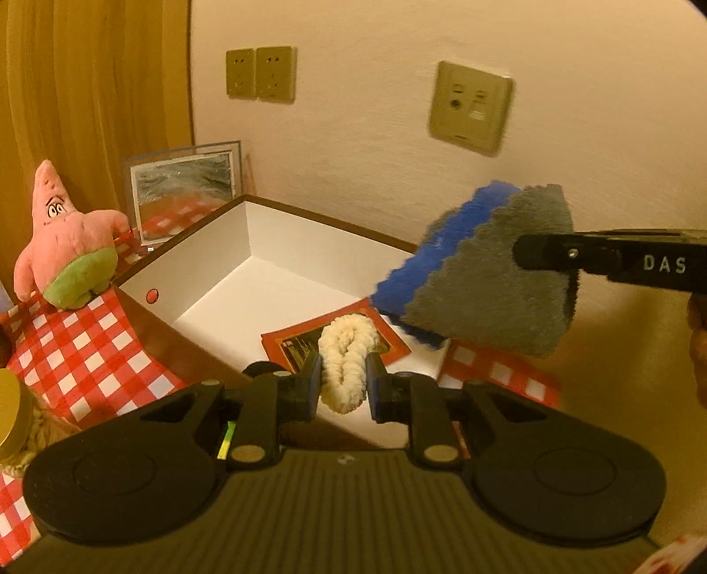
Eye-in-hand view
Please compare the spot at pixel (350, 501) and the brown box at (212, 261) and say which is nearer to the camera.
the spot at pixel (350, 501)
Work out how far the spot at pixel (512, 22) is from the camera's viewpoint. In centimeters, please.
21.6 cm
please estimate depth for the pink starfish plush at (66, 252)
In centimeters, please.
35.0 cm
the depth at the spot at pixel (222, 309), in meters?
0.436 m
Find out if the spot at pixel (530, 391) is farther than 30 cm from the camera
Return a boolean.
true
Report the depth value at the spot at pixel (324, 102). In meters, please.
0.398 m
